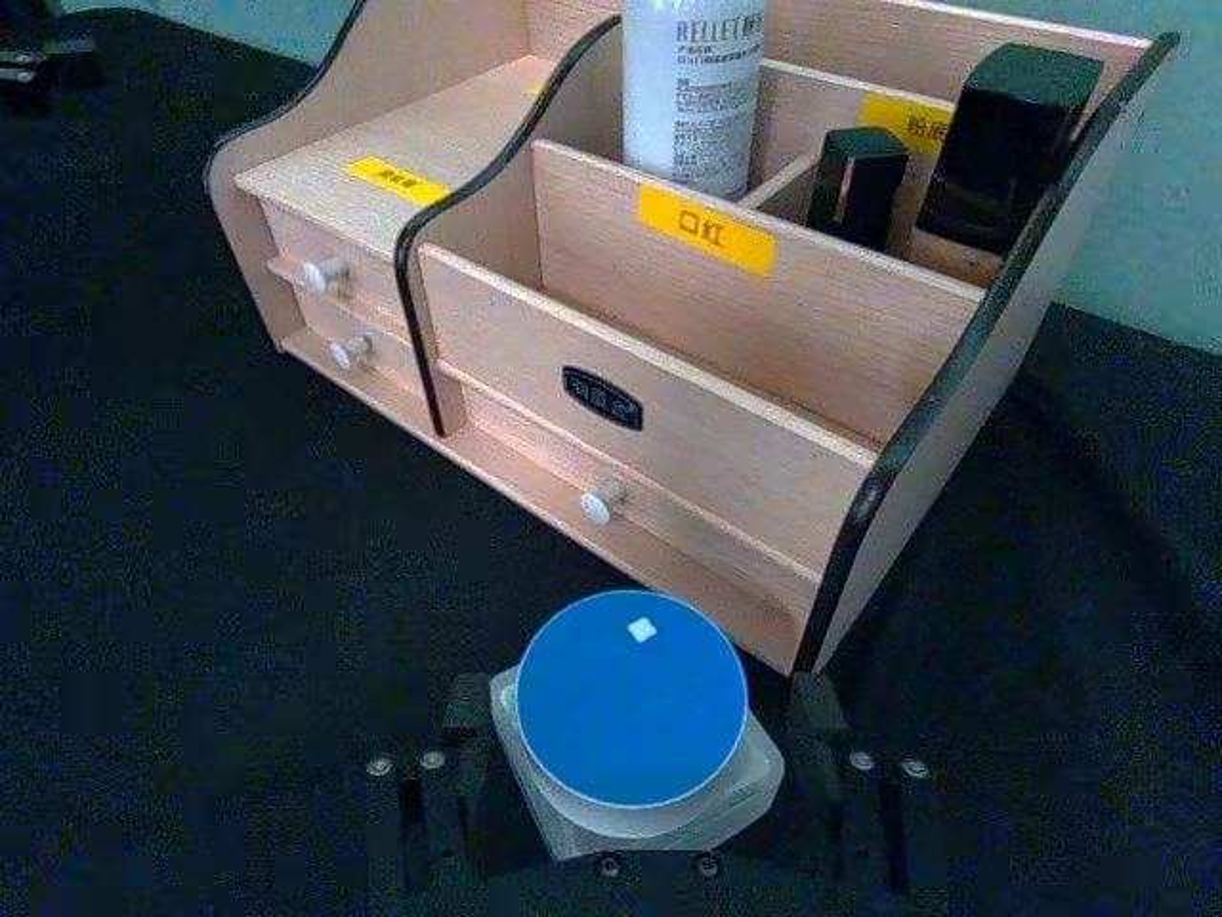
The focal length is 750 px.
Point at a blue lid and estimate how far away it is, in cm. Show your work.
Position in the image: (631, 679)
Opposite edges: (518, 699), (747, 699)
Apparent span = 747 - 518 = 229 px
Actual span ~ 5.2 cm
Depth = focal length * actual span / apparent span = 750 * 5.2 / 229 = 17.0 cm
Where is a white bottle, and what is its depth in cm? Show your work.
Position in the image: (694, 52)
Opposite edges: (625, 99), (757, 99)
Apparent span = 757 - 625 = 132 px
Actual span ~ 4.2 cm
Depth = focal length * actual span / apparent span = 750 * 4.2 / 132 = 23.9 cm
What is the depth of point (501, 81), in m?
0.361
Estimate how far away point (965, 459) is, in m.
0.295
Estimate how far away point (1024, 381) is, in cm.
32.2
